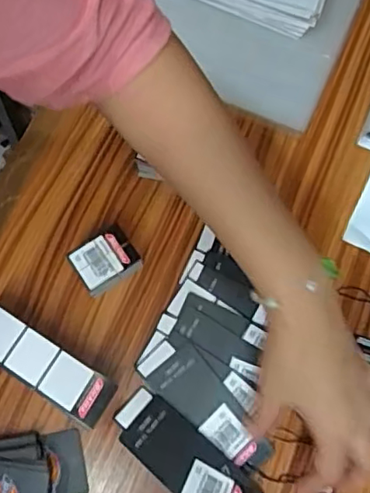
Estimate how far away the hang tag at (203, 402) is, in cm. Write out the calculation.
Edges: (155, 351), (271, 451)
Real size: about 12.6 cm
Size in pixels = sqrt((271 - 155)^2 + (451 - 351)^2) = 153 px
Focal length: about 560 px
Distance = focal length * real size / size in pixels = 560 * 12.6 / 153 = 46.1 cm
